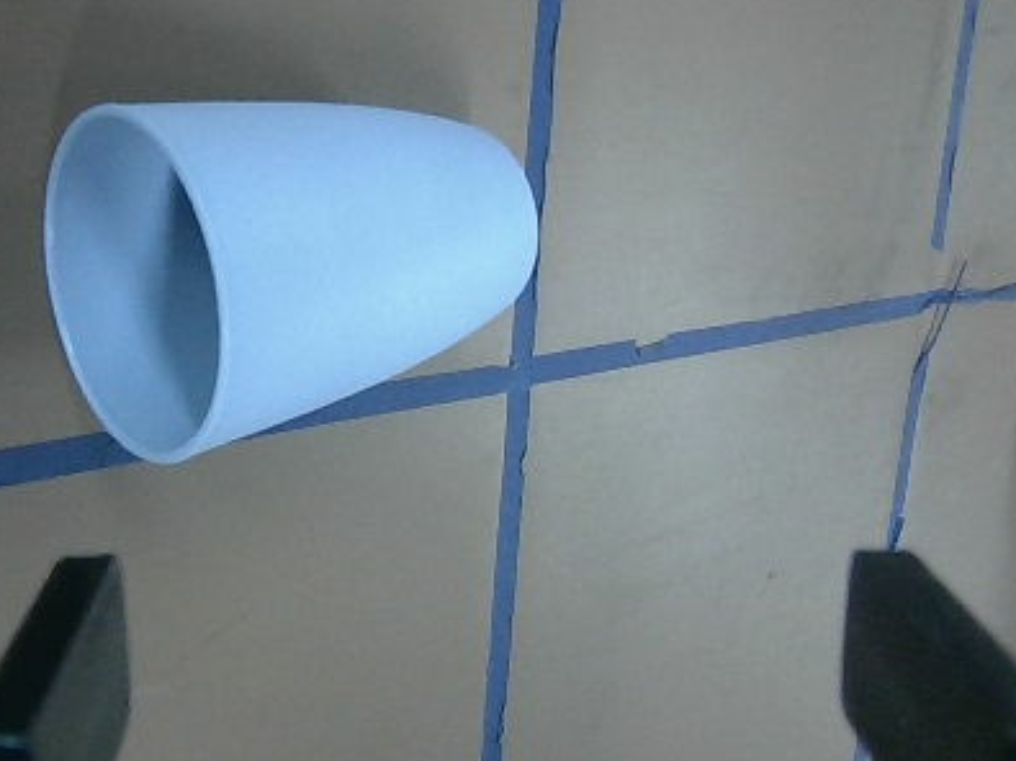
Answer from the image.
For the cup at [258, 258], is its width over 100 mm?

No

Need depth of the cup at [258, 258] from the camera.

240 mm

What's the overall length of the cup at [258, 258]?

117 mm

